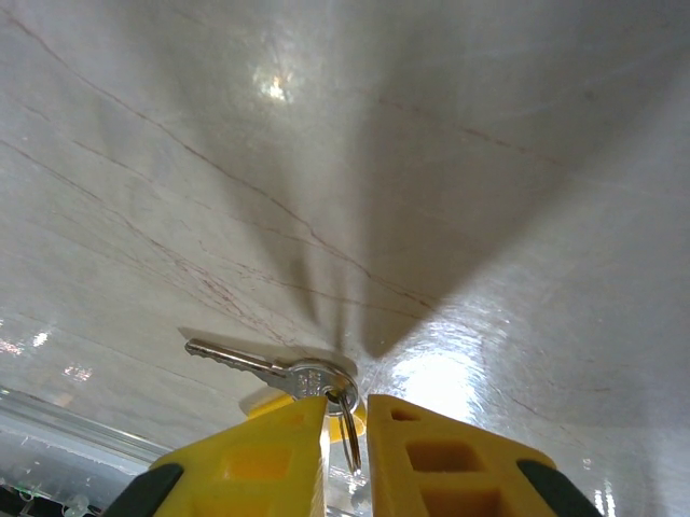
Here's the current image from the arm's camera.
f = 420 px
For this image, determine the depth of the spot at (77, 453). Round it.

approx. 10 in

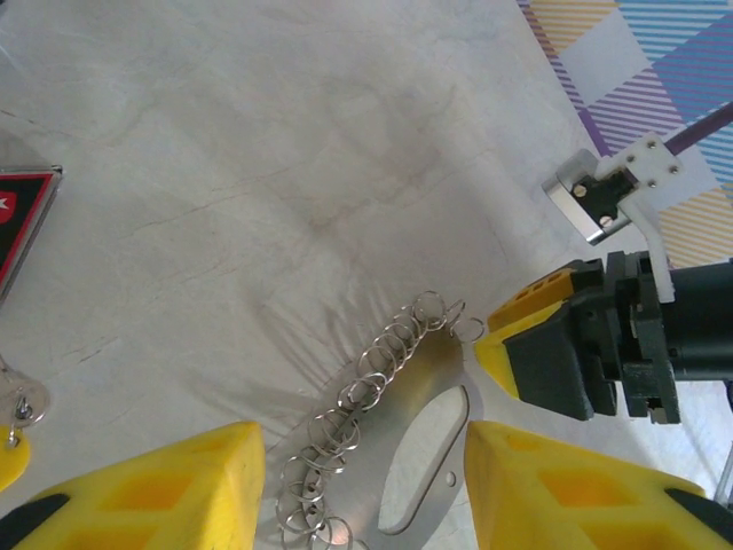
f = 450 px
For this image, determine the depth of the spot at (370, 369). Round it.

approx. 10 in

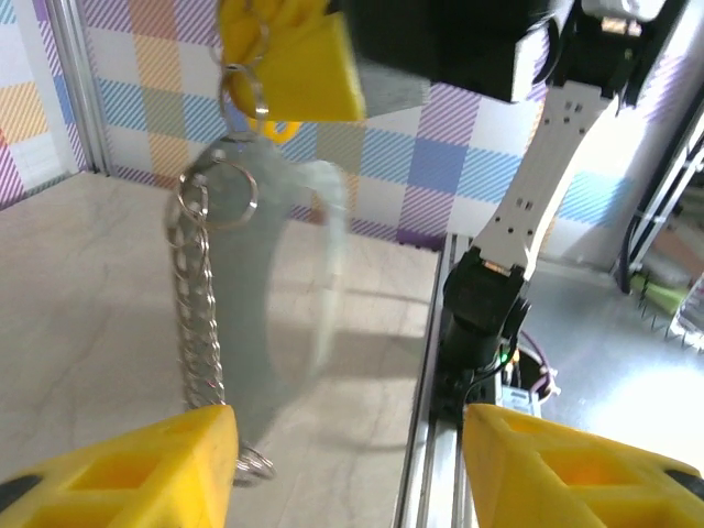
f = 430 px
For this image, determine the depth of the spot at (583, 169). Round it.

approx. 27 in

